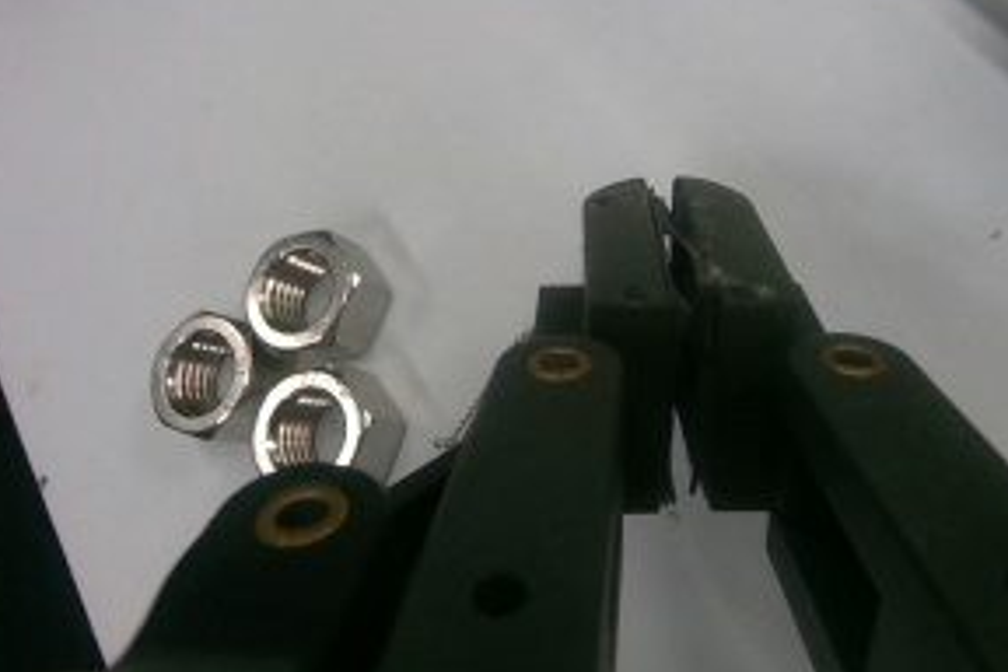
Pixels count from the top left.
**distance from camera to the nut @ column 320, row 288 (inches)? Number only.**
5.4

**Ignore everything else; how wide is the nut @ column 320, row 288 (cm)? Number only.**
2.2

